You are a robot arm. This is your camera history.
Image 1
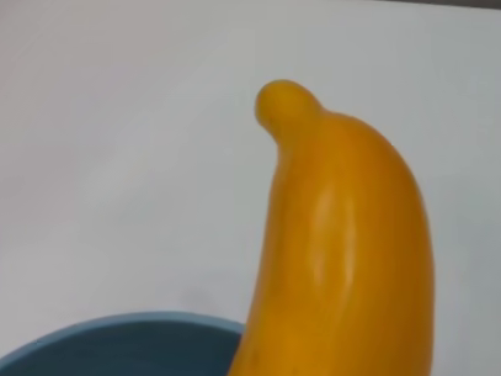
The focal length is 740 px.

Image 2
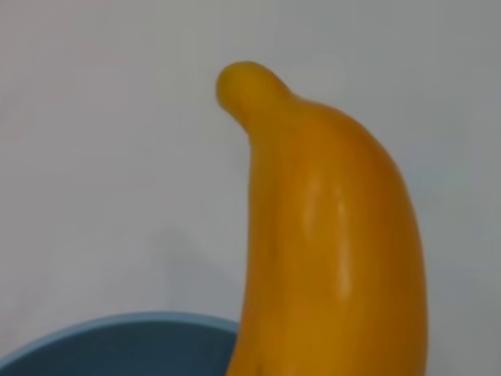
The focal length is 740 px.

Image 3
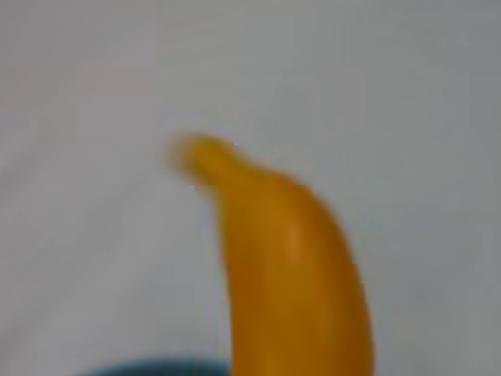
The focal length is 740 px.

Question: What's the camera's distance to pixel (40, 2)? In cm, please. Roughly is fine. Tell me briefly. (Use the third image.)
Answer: I'd say 58 cm.

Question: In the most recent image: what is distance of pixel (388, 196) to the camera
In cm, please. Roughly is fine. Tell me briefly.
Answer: Somewhere near 36 cm.

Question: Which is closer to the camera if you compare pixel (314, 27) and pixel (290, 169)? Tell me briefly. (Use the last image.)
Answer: Pixel (290, 169) is the nearer one.

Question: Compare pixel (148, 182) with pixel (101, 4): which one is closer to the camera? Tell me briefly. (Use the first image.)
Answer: I'd say pixel (148, 182).

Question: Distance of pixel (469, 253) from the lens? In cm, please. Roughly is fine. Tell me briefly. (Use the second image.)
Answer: About 28 cm.

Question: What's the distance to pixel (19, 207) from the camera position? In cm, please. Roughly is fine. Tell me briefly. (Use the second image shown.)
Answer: 34 cm, roughly.

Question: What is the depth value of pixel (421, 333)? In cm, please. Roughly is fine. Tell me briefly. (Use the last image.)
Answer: That's 31 cm.

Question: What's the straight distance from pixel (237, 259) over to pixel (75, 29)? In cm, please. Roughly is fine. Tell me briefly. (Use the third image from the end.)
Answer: 29 cm or so.

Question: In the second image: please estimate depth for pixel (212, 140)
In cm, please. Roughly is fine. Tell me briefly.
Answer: Approximately 34 cm.

